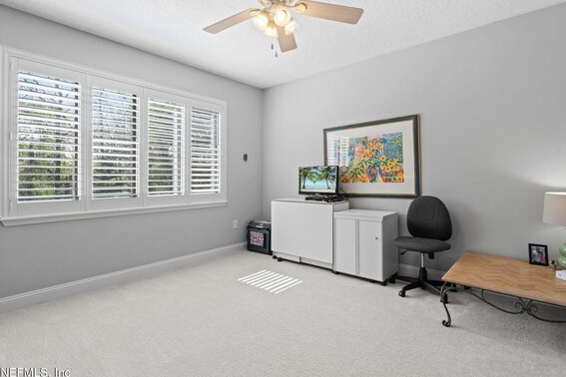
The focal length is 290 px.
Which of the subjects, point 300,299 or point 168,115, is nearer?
point 300,299

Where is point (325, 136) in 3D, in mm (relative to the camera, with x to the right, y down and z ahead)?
(606, -748, 4150)

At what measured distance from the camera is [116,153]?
3.19 meters

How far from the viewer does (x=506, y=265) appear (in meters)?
2.60

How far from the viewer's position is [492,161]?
2922 mm

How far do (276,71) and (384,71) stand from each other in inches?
57.9

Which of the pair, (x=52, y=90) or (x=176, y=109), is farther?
(x=176, y=109)

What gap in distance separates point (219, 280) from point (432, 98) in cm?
313

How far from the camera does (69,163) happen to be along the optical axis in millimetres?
2847

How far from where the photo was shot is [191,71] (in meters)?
3.91

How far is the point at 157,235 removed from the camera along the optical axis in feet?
11.8

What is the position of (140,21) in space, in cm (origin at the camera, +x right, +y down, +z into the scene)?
(-137, -160, 274)

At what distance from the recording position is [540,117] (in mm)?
2681

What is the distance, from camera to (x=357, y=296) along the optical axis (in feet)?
9.47

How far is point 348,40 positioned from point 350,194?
189cm

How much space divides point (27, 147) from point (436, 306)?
154 inches

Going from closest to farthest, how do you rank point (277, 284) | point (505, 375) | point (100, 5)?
point (505, 375) < point (100, 5) < point (277, 284)

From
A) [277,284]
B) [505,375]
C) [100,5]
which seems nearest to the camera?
[505,375]

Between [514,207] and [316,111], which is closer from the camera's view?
[514,207]

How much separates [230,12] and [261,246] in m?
3.10

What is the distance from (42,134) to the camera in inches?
105

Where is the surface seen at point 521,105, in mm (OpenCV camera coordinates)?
(2238, -785, 2755)

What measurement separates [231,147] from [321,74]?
1722 millimetres
